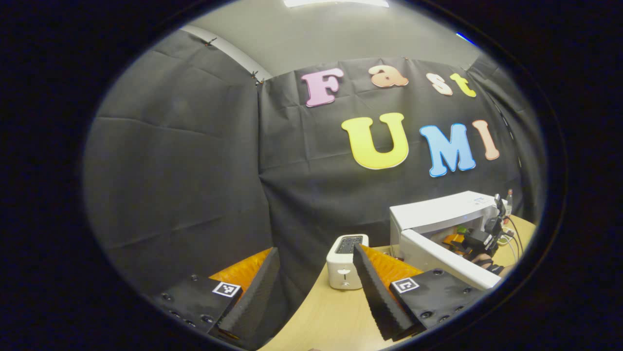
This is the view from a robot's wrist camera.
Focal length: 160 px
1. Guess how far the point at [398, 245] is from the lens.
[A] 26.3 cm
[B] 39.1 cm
B
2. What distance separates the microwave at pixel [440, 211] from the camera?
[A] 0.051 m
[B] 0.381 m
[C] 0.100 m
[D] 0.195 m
B
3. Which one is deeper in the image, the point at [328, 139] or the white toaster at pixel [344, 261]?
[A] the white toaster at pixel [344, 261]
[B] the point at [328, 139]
B
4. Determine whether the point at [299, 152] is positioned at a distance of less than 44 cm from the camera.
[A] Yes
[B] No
B
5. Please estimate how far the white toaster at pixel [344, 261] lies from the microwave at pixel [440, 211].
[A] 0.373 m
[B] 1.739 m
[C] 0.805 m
A
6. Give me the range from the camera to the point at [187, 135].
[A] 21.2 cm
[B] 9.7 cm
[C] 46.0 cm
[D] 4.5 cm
C
